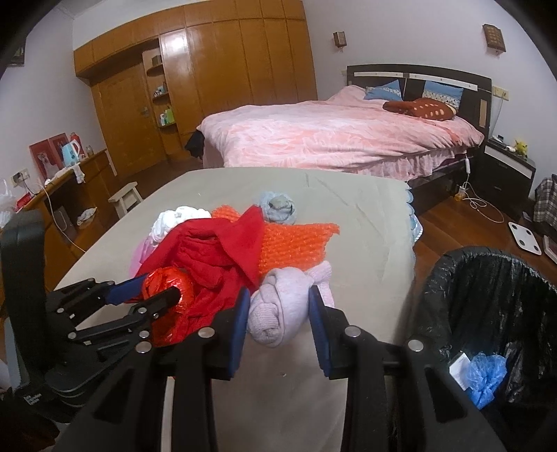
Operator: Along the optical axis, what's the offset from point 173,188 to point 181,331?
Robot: -327 mm
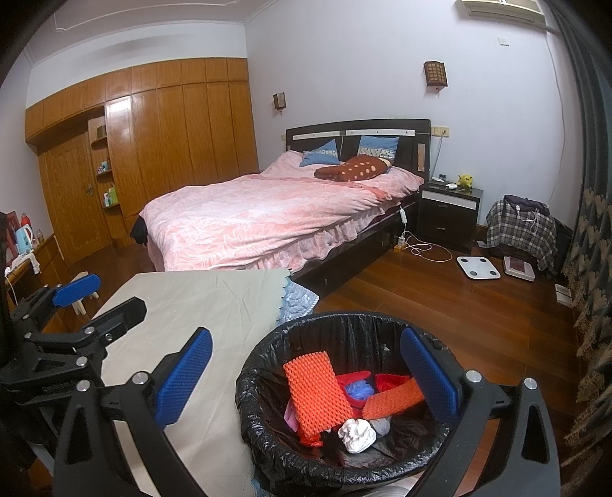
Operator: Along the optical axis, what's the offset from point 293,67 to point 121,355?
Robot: -1986 mm
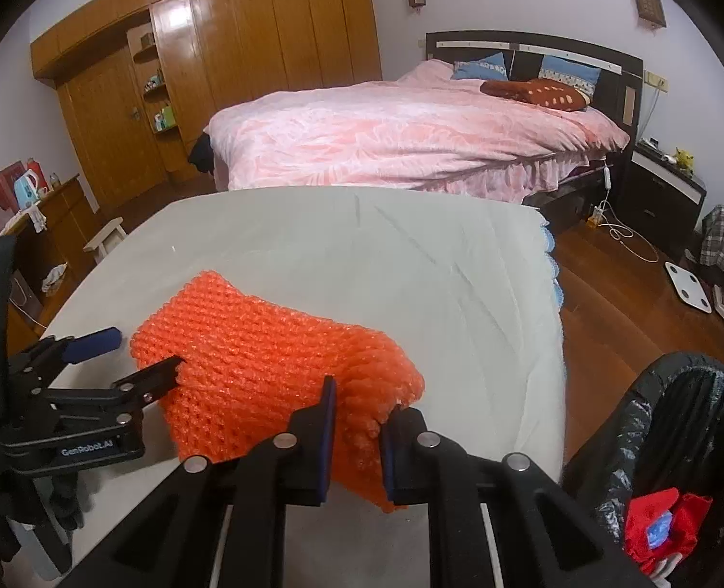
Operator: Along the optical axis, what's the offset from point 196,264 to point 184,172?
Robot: 2261 mm
